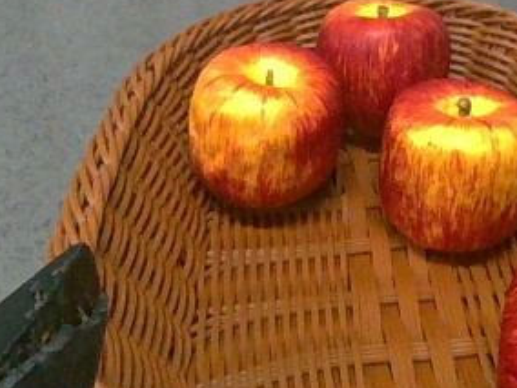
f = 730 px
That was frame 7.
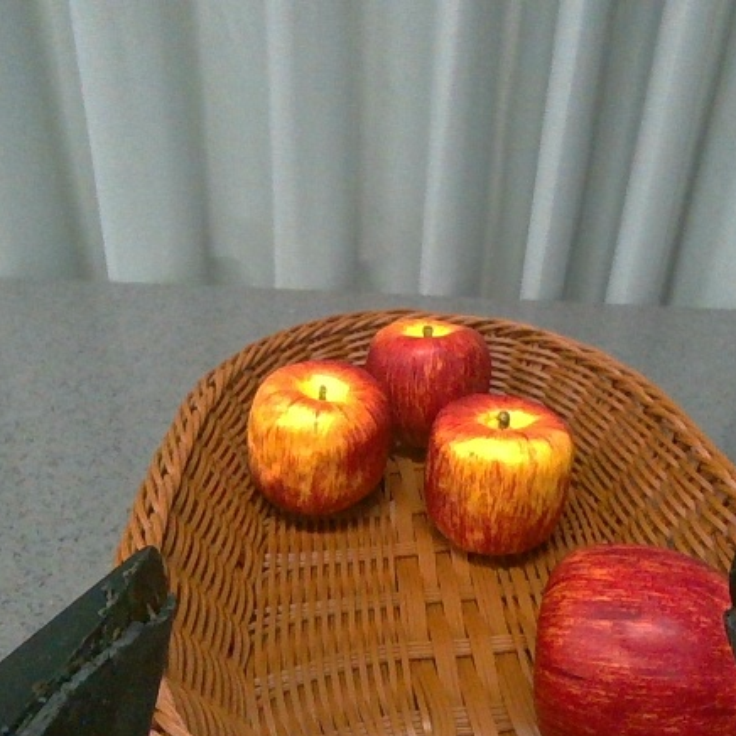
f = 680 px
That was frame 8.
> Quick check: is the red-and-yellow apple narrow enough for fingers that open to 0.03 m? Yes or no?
No
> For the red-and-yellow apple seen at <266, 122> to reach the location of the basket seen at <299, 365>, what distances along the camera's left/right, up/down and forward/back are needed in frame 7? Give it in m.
Right: 0.014 m, down: 0.084 m and back: 0.037 m
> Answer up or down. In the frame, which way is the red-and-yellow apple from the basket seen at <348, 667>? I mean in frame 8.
Up
